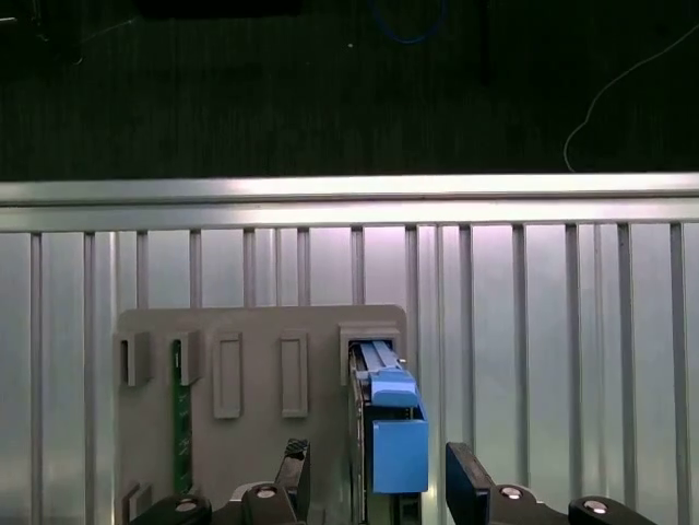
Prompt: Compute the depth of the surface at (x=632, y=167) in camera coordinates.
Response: 109.5 cm

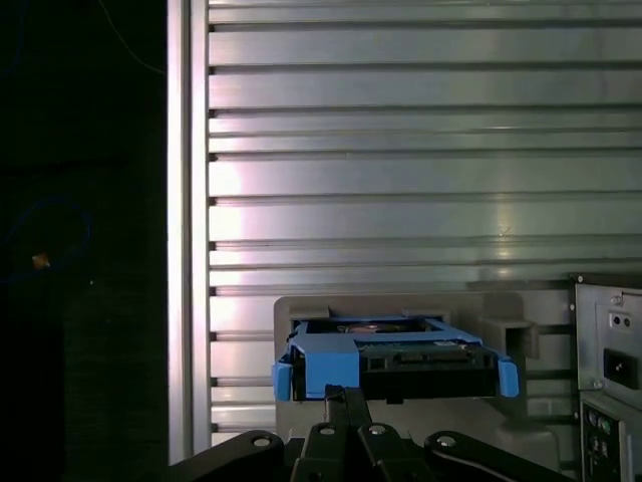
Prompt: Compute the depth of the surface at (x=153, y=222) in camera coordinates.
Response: 113.1 cm

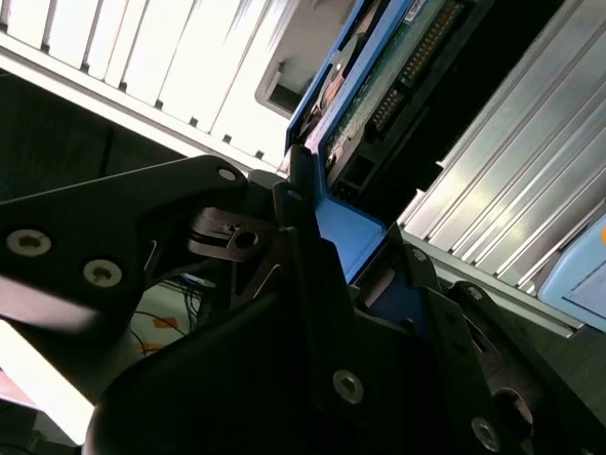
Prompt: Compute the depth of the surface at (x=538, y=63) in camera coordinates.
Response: 40.7 cm

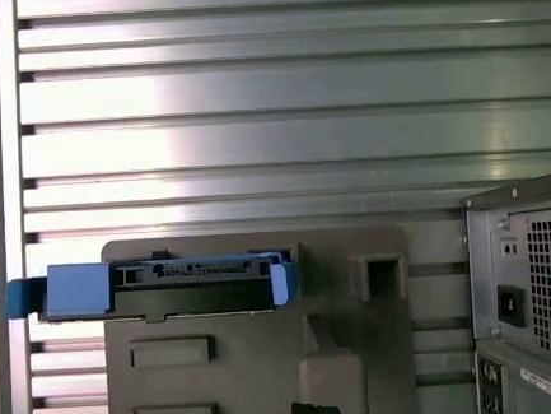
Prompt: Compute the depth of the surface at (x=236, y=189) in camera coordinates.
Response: 36.9 cm

